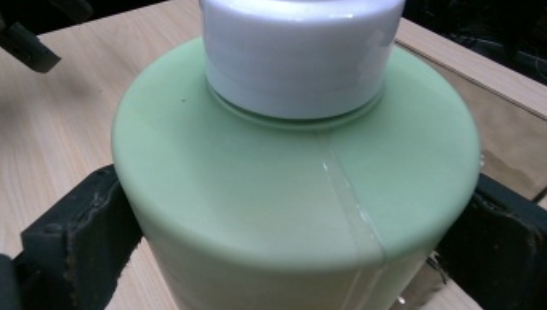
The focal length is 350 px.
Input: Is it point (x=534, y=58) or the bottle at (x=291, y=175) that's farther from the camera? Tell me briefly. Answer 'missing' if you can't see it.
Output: Point (x=534, y=58) is the farther one.
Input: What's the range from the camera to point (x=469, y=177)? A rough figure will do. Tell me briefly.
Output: 7 cm from the camera.
